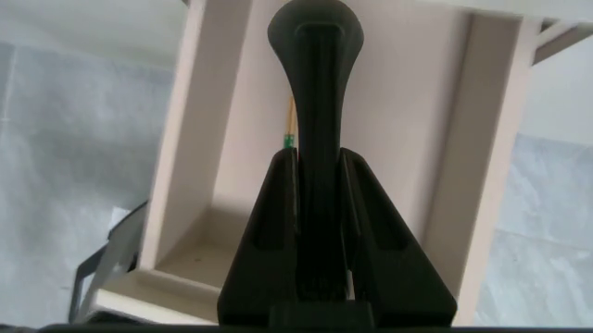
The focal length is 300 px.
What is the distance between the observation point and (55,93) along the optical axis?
92.5cm

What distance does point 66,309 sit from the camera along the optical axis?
39.05 inches

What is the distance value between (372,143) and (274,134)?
0.151 meters

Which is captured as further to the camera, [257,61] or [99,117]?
[99,117]

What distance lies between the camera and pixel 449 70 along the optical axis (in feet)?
1.452

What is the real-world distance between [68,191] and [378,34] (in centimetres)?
100.7

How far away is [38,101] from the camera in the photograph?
3.061 feet

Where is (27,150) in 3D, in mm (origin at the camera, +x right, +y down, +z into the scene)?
(-858, -51, 943)

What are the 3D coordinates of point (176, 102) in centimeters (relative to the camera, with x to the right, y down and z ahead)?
(-13.0, -7.0, 32.4)

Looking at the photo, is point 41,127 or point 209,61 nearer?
point 209,61

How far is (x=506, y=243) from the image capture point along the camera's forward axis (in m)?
0.767

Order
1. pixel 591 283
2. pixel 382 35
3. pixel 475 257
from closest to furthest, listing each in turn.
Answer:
pixel 475 257, pixel 382 35, pixel 591 283

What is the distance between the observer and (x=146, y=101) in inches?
34.58

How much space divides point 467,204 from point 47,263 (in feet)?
4.021

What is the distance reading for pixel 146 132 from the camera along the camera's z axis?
87.8cm

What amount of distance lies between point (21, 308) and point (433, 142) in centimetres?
138.3

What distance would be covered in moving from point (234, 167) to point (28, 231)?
3.147 feet

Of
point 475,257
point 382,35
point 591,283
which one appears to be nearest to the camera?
point 475,257

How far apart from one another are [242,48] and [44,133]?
0.871 meters

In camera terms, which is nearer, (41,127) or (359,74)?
(359,74)

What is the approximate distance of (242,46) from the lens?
0.442m

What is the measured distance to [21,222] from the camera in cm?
97.3

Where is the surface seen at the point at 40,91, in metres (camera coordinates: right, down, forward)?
(-0.806, -0.237, 0.931)
